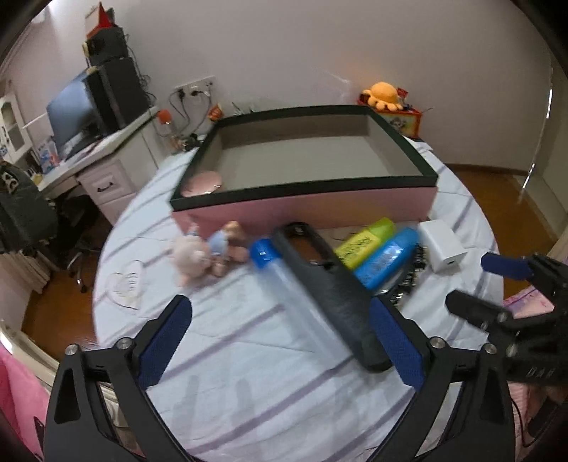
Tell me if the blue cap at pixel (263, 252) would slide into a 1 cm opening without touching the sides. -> No.
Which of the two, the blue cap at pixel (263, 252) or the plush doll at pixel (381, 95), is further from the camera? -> plush doll
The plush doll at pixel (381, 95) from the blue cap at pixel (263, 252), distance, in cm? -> 109.6
